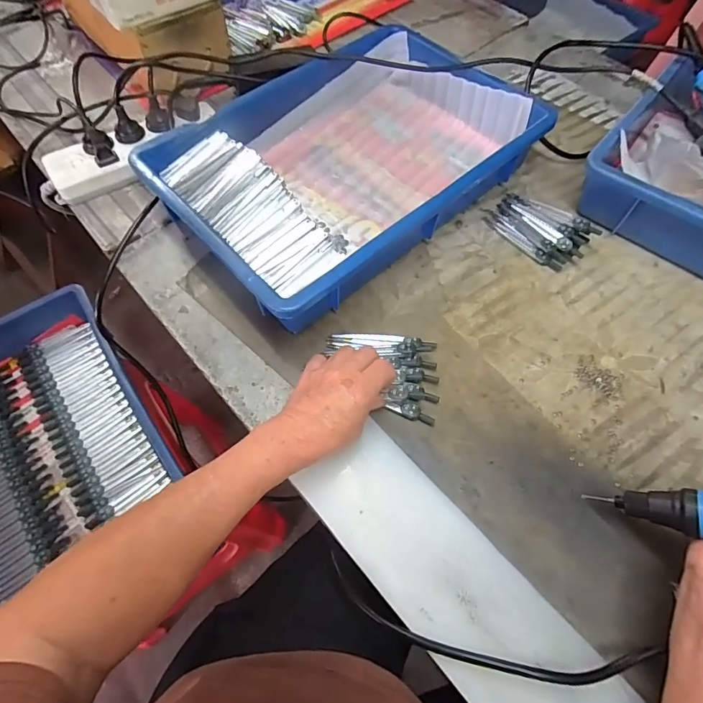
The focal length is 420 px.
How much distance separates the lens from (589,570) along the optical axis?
35.1 centimetres

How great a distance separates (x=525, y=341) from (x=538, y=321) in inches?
1.24

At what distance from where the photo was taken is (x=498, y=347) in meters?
0.447

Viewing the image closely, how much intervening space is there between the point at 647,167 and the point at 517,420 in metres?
0.387

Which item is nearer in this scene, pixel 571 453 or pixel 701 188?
pixel 571 453

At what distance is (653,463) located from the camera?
39.1 cm

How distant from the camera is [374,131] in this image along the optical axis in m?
0.585

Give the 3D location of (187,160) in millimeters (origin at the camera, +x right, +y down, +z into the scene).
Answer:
(-187, -219, 484)

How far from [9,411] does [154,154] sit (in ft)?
1.294

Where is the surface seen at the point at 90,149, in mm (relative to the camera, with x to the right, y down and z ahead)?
(-327, -253, 529)

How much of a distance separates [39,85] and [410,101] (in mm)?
551

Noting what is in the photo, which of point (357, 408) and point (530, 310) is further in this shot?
point (530, 310)

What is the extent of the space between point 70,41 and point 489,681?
939 mm

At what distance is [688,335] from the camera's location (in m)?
0.453

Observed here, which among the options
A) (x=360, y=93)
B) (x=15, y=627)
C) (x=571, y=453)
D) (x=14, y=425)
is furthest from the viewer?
(x=360, y=93)

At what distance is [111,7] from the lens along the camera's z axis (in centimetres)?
50.1

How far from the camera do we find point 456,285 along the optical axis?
19.00 inches

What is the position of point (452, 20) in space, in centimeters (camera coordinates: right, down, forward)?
(16.9, -55.5, 70.9)

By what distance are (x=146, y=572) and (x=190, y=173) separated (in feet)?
1.326

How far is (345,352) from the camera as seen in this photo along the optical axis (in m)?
0.383

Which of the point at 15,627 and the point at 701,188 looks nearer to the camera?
the point at 15,627

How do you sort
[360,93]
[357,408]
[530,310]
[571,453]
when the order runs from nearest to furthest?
[357,408], [571,453], [530,310], [360,93]

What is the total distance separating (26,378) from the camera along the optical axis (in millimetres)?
584
